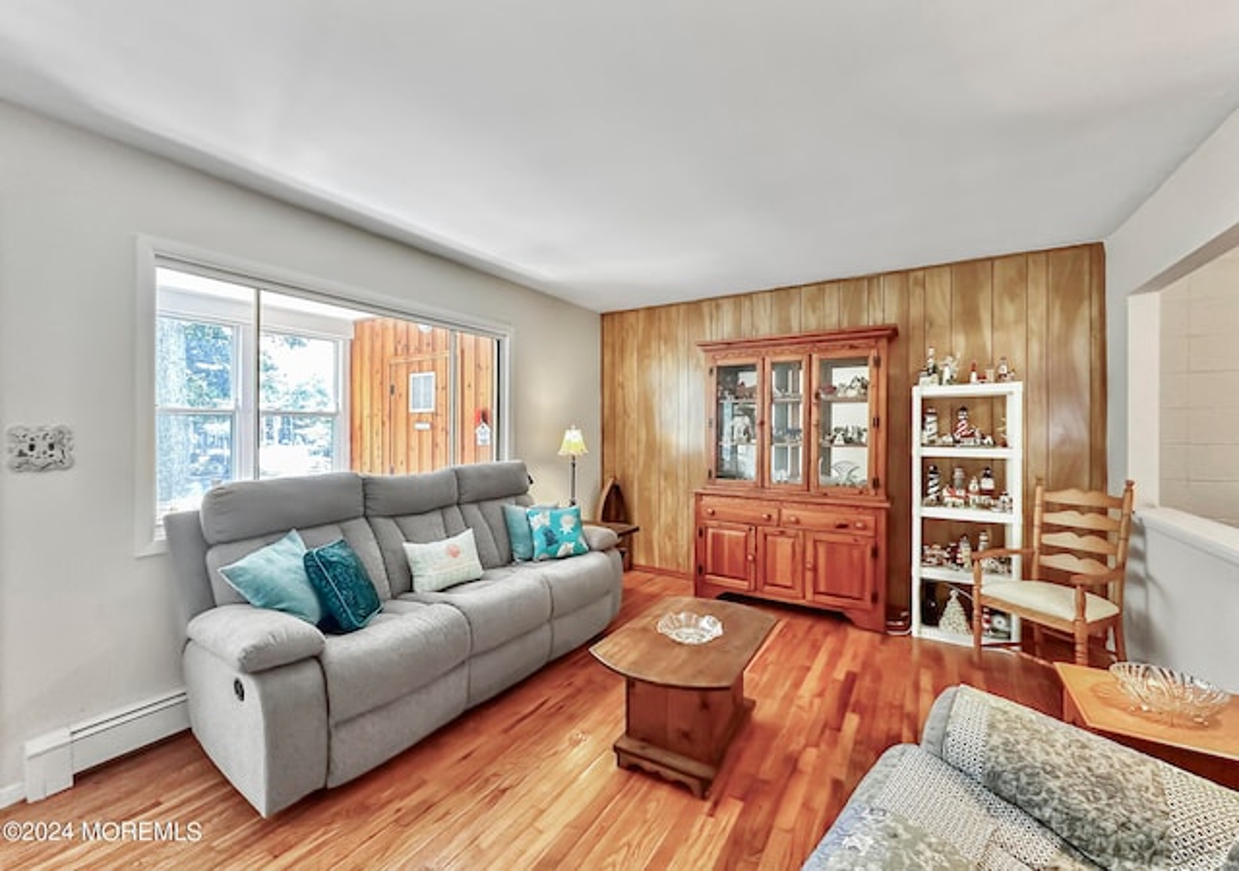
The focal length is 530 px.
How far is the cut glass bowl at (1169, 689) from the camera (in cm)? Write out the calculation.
Opposite edges: (1109, 670), (1225, 706)
Real span ≈ 35.2 cm
Apparent span = √((1225 − 1109)² + (706 − 670)²) = 121 px
Distance = focal length × real span ÷ apparent span = 530 × 35.2 ÷ 121 = 154.2 cm
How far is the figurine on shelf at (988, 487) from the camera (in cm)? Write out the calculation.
Opposite edges: (988, 466), (989, 508)
Real span ≈ 26.9 cm
Apparent span = √((989 − 988)² + (508 − 466)²) = 42 px
Distance = focal length × real span ÷ apparent span = 530 × 26.9 ÷ 42 = 339.5 cm
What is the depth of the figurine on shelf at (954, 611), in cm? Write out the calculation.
Opposite edges: (954, 588), (955, 634)
Real span ≈ 29.9 cm
Apparent span = √((955 − 954)² + (634 − 588)²) = 46 px
Distance = focal length × real span ÷ apparent span = 530 × 29.9 ÷ 46 = 344.5 cm
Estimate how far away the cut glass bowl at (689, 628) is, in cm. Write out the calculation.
Opposite edges: (656, 624), (723, 632)
Real span ≈ 29.9 cm
Apparent span = √((723 − 656)² + (632 − 624)²) = 67 px
Distance = focal length × real span ÷ apparent span = 530 × 29.9 ÷ 67 = 236.5 cm
